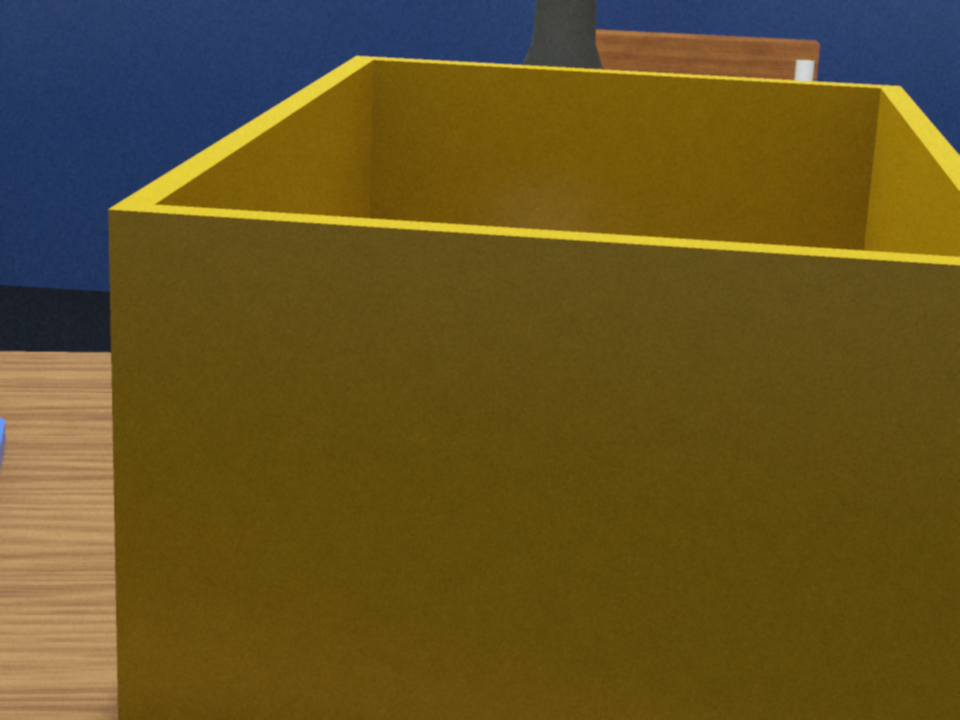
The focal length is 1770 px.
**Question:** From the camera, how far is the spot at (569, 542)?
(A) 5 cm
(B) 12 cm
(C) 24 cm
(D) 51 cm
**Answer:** (D) 51 cm

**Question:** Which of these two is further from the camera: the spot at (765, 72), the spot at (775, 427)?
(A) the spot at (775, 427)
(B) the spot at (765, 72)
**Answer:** (B) the spot at (765, 72)

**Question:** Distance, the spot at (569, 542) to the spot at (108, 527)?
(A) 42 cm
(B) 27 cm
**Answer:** (B) 27 cm

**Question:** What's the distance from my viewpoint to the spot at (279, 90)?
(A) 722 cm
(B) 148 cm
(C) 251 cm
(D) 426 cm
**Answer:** (D) 426 cm

